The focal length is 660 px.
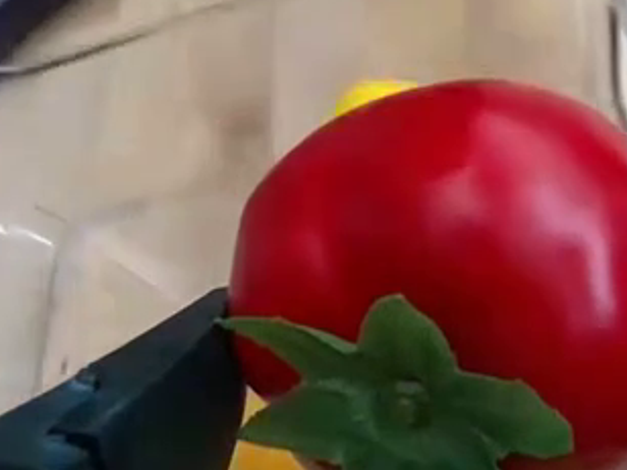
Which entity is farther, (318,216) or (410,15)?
(410,15)

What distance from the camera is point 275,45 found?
31.3 cm

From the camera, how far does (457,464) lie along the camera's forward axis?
0.256 ft

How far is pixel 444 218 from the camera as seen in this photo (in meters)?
0.077

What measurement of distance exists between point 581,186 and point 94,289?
0.830 feet

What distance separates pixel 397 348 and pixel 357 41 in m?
0.240

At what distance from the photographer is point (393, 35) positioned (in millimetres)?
289

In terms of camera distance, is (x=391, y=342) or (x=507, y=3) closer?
(x=391, y=342)

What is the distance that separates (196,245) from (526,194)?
221 mm

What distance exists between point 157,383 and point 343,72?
9.29 inches

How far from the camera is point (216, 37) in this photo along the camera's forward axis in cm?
33.0

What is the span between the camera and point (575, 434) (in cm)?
7.6

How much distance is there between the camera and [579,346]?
0.074 metres

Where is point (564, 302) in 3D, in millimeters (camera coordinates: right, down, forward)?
(29, 8, 74)

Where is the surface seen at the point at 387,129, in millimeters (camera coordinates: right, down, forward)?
(10, -14, 86)

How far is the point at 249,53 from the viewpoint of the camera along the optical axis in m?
0.317

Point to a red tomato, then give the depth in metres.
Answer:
(475, 287), 0.076 metres
